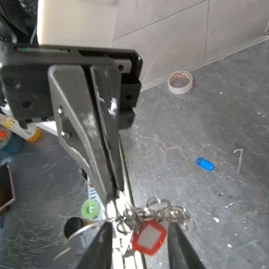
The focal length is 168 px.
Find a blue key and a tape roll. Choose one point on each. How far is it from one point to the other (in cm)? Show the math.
Blue key: pixel (205, 164), depth ~ 47.2 cm
Tape roll: pixel (180, 82), depth ~ 64.6 cm
Gap in the image plane ~ 26.6 cm
Depth gap = 64.6 - 47.2 = 17.4 cm
Straight-line distance = sqrt(gap in the image plane**2 + depth gap**2) = sqrt(26.6**2 + 17.4**2) = 31.8 cm
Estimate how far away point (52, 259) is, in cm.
45.7
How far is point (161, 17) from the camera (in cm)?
58.0
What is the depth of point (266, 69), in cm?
57.8
